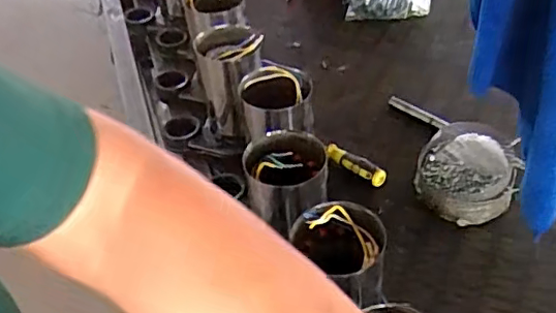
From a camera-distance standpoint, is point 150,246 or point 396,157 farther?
point 396,157

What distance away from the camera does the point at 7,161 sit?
11.83 inches

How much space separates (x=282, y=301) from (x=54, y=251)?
13.5 cm

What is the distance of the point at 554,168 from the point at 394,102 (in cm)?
53.6

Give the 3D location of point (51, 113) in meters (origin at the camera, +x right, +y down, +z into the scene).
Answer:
(-0.116, -0.022, 0.326)

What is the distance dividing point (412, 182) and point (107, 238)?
55.7 centimetres

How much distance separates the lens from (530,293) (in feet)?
2.259

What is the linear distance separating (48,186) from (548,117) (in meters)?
0.345

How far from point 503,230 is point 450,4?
1.819 ft

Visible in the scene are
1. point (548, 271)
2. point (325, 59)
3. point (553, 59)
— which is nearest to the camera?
point (553, 59)

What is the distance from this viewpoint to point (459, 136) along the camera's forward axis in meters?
0.831

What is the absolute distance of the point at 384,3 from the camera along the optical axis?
116.3cm

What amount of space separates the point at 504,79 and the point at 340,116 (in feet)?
1.563

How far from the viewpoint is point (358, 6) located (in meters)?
1.180

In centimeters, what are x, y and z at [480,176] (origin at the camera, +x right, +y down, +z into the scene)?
(27.8, 2.7, 78.9)

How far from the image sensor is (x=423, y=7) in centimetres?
119.1

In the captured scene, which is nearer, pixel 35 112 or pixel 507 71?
pixel 35 112

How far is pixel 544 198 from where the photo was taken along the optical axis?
18.10 inches

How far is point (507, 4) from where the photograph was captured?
44.9 cm

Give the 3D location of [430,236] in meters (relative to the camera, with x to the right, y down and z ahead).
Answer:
(0.202, 0.106, 0.766)

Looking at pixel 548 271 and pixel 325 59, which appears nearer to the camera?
pixel 548 271

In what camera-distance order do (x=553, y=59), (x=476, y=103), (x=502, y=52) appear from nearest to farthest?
(x=553, y=59), (x=502, y=52), (x=476, y=103)

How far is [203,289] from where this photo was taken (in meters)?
0.332
